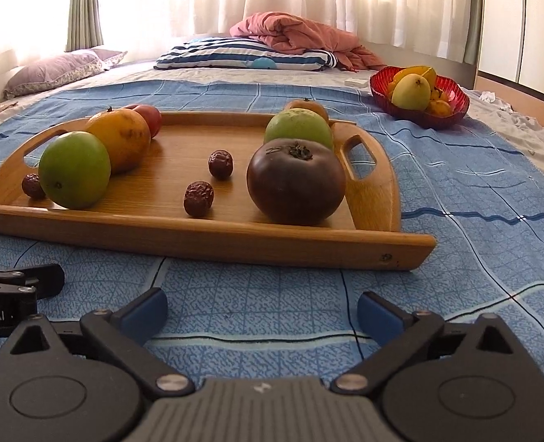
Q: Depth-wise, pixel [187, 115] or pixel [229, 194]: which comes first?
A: Pixel [229, 194]
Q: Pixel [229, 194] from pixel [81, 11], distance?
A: About 175.1 cm
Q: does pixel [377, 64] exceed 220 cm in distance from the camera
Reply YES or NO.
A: NO
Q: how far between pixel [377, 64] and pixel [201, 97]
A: About 114.3 cm
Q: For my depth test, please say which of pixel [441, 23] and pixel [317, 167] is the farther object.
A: Pixel [441, 23]
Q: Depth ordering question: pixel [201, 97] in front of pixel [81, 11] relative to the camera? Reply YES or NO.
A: YES
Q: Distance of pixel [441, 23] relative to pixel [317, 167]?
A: About 181.6 cm
